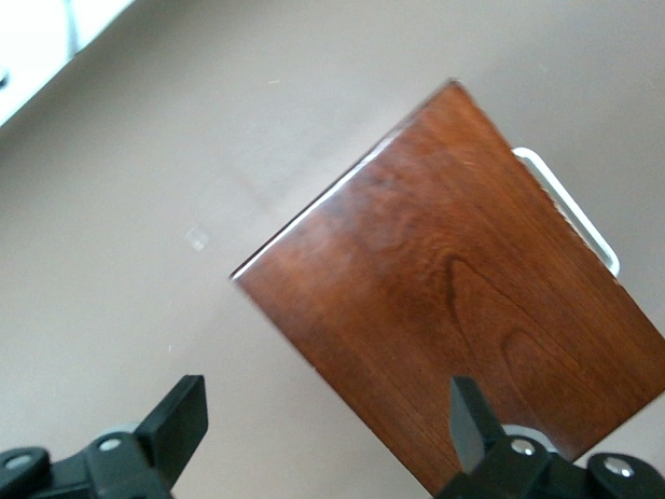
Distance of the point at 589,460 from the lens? about 10.0 cm
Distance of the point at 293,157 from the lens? about 57.3 cm
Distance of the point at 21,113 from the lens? about 57.2 cm
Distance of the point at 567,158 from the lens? about 56.0 cm
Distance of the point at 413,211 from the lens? about 36.3 cm
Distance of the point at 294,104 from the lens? about 56.6 cm
